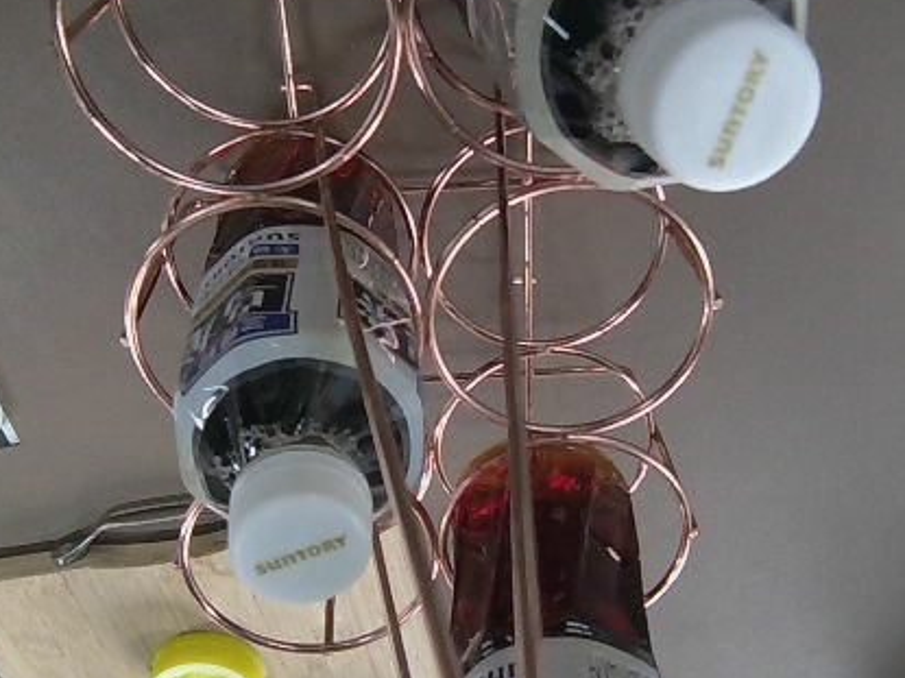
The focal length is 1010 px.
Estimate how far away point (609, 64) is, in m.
0.199
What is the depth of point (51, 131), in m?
0.389
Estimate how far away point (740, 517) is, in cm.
51.2
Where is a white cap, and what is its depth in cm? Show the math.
Pixel: (718, 77)
Edge pixels: (646, 16), (787, 158)
Size in the image = √((787 - 646)² + (158 - 16)²) = 200 px
Real size ≈ 3.6 cm
Depth = focal length · real size / size in the image = 1010 · 3.6 / 200 = 18.2 cm
